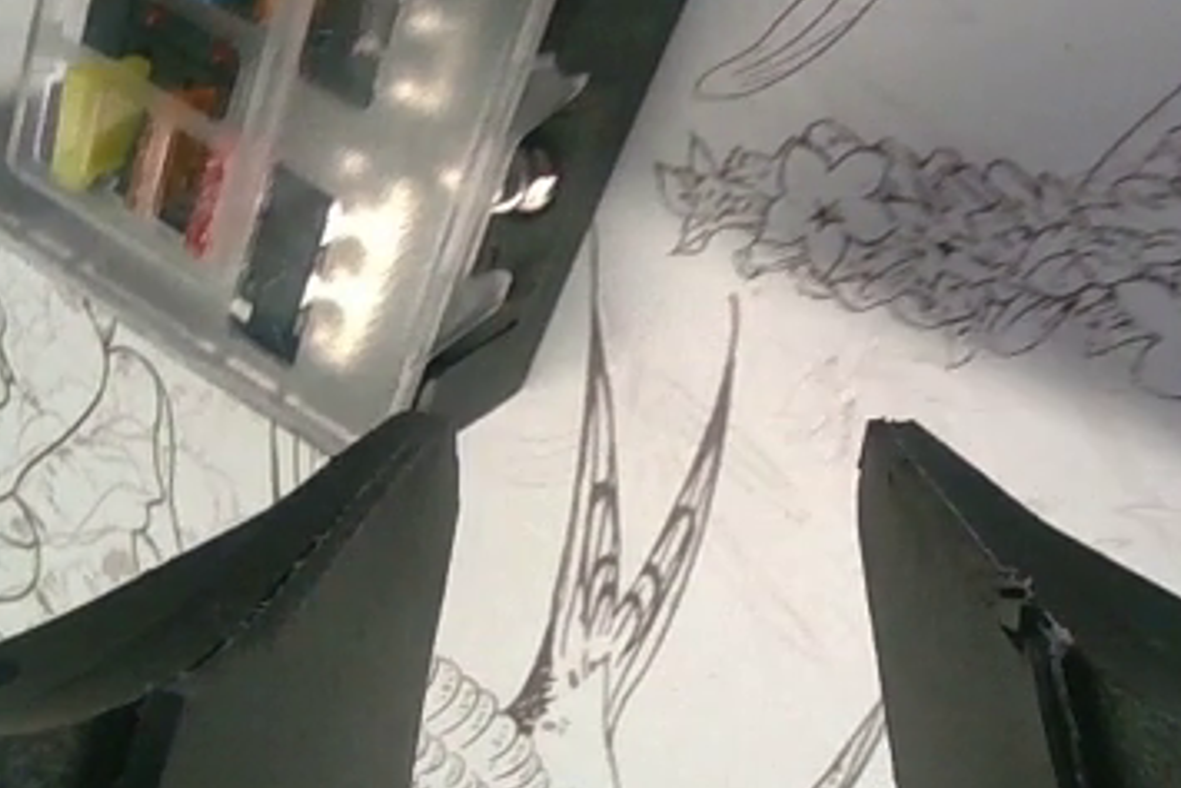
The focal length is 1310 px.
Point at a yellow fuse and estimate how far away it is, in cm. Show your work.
Position in the image: (101, 91)
Endpoints: (90, 182), (109, 61)
Span in the image = √((109 − 90)² + (182 − 61)²) = 122 px
Actual span ≈ 1.8 cm
Distance from the camera = focal length × actual span / span in the image = 1310 × 1.8 / 122 = 19.3 cm
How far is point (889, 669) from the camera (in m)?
0.131
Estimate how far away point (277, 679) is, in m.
0.083
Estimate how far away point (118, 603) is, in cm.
8.9
